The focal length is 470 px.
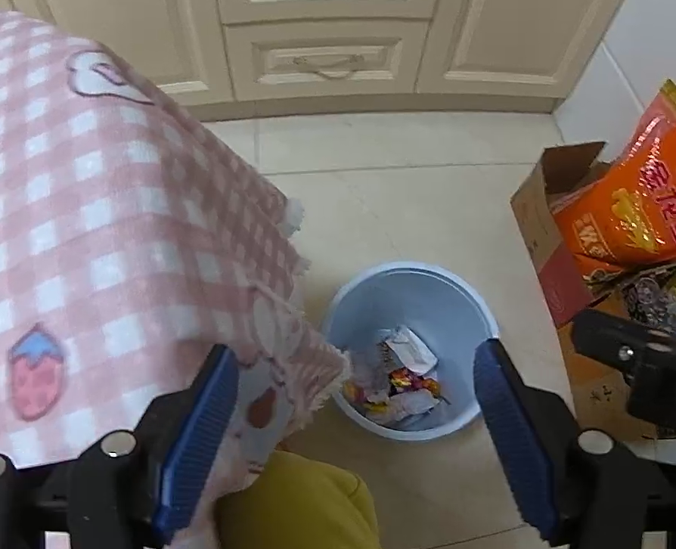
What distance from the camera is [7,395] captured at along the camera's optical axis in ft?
0.415

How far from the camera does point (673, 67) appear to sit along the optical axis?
62.9 centimetres

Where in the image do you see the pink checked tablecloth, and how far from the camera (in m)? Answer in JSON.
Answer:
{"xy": [32, 256], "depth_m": 0.146}

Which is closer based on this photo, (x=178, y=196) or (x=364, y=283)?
(x=178, y=196)

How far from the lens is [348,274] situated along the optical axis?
0.916m

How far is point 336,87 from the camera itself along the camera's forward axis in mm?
953

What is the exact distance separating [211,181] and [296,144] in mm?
827

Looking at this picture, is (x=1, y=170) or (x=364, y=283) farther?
(x=364, y=283)

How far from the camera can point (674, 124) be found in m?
0.620

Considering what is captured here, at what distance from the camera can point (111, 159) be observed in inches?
6.42

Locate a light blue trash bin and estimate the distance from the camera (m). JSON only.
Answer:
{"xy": [410, 301], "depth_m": 0.727}

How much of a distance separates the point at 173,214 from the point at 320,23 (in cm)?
75.7

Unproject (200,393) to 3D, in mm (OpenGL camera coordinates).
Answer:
(-31, -27, -99)

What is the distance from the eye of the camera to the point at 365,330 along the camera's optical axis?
2.613 feet

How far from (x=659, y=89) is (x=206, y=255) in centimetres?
90.3

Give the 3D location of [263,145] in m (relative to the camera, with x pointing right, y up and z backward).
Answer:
(-0.170, 0.289, -1.018)

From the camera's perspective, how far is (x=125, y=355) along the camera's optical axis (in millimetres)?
135

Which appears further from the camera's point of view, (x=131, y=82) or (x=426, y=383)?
(x=426, y=383)

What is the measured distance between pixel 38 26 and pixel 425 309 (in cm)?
65.4
